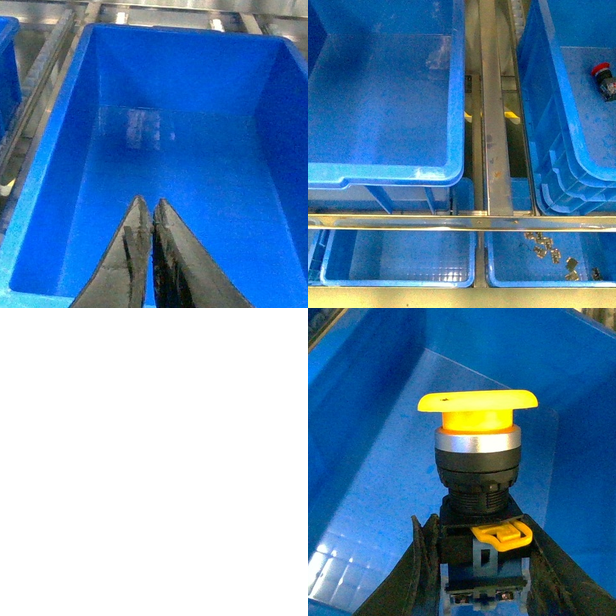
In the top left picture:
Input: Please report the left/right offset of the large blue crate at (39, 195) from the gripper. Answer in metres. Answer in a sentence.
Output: The left-right offset of the large blue crate at (39, 195) with respect to the end effector is 0.084 m to the left.
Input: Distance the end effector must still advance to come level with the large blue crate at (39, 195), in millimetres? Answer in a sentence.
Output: Measured along the approach axis, the fingertips are short of the large blue crate at (39, 195) by 172 mm.
